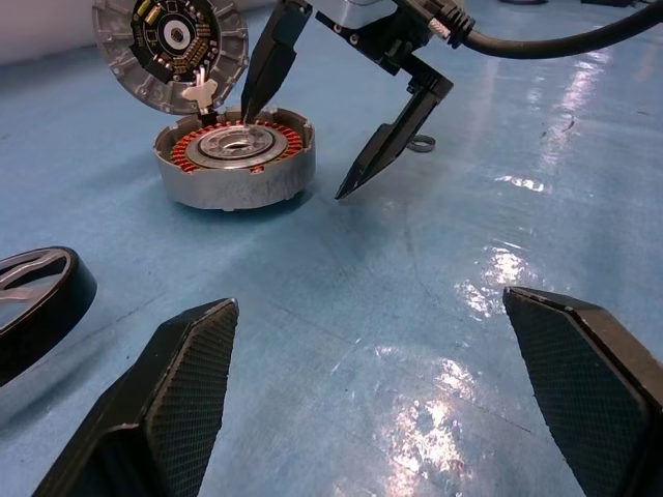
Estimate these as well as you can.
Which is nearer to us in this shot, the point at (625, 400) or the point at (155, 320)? the point at (625, 400)
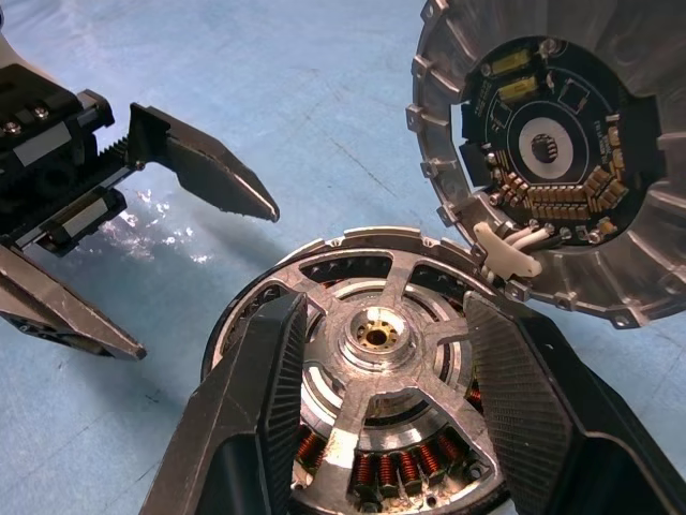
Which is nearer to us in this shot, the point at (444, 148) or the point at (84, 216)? the point at (444, 148)
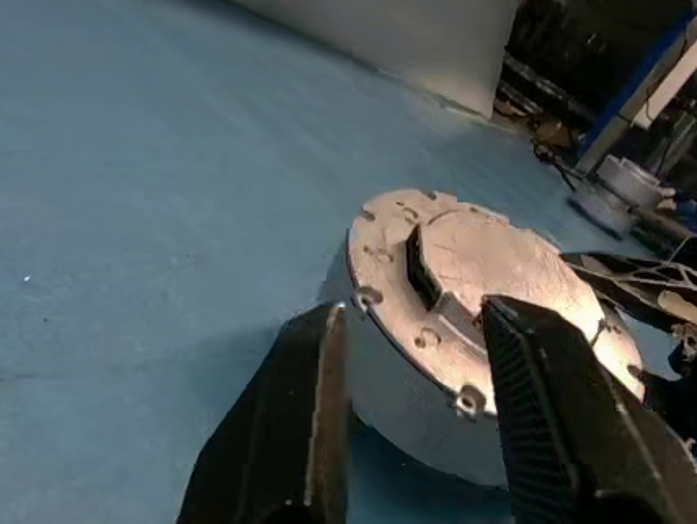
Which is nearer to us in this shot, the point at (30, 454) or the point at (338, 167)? the point at (30, 454)
